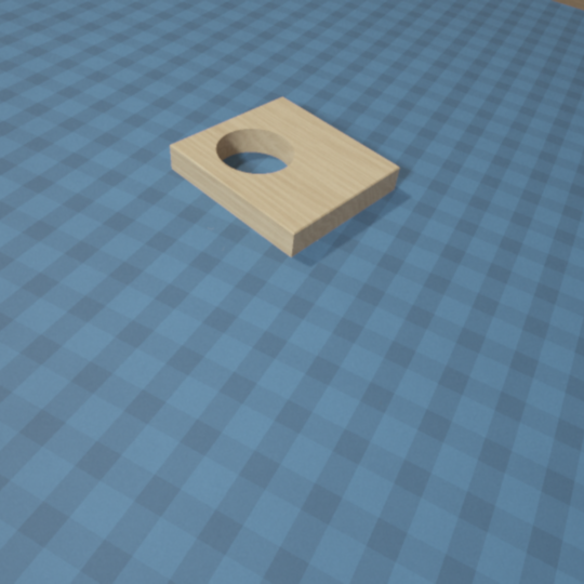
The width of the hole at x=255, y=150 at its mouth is 1.3in.
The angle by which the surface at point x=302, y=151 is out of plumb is 90°.
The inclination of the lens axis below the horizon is 48°.
